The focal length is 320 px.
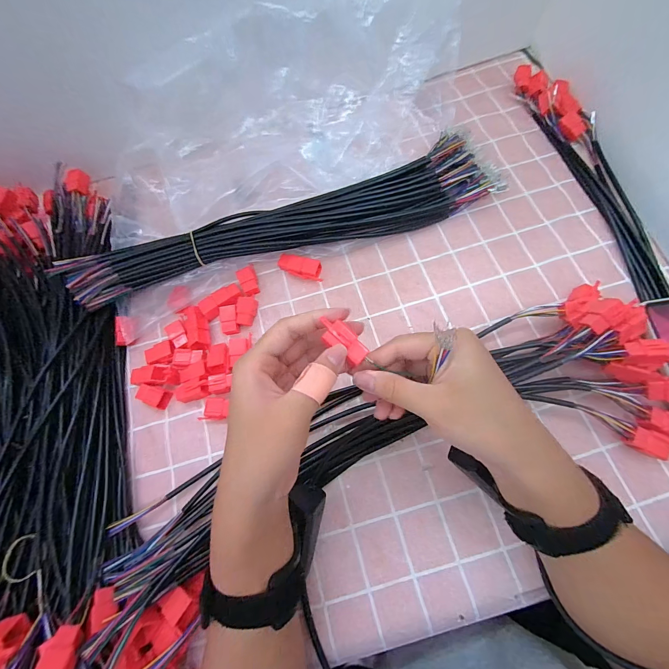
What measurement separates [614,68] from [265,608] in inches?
26.29

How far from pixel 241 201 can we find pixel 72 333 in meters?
0.242

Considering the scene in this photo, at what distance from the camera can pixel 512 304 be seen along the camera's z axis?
0.349 m

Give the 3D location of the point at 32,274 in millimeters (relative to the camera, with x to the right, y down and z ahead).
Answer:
(-348, -69, 372)

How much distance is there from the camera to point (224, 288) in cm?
37.6

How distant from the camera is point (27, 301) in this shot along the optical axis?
0.365m

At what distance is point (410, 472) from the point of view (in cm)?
30.1

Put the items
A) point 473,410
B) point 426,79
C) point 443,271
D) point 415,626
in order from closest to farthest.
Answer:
point 473,410 → point 415,626 → point 443,271 → point 426,79

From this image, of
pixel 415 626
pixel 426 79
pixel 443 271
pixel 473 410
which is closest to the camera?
pixel 473 410

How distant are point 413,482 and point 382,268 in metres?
0.231

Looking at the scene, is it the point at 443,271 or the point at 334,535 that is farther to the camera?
the point at 443,271

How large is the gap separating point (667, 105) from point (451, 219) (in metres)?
0.264

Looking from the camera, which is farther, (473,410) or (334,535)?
(334,535)

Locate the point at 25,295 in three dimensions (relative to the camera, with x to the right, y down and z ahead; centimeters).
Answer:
(-34.9, -4.4, 36.5)

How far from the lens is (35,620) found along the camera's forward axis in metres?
0.248

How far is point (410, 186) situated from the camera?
38.3 centimetres

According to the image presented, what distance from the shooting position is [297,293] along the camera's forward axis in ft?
1.247

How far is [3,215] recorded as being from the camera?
1.235 feet

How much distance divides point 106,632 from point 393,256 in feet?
1.353

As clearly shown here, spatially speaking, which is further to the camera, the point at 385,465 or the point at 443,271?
the point at 443,271

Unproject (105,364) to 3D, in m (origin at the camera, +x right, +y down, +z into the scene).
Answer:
(-0.250, 0.033, 0.353)

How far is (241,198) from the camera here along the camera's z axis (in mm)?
402

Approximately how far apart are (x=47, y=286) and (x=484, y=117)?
591 mm
